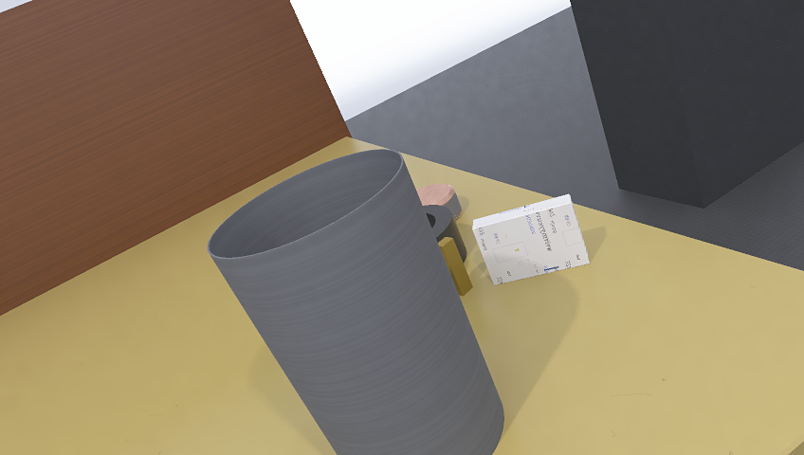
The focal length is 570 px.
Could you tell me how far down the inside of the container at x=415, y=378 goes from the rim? approx. 0.192 m
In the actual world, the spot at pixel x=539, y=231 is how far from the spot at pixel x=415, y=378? approx. 0.233 m
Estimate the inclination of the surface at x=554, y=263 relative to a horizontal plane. approx. 90°
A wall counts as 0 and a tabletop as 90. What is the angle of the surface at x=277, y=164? approx. 1°
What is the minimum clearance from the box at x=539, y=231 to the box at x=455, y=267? approx. 0.022 m
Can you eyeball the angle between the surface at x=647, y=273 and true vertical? approx. 90°
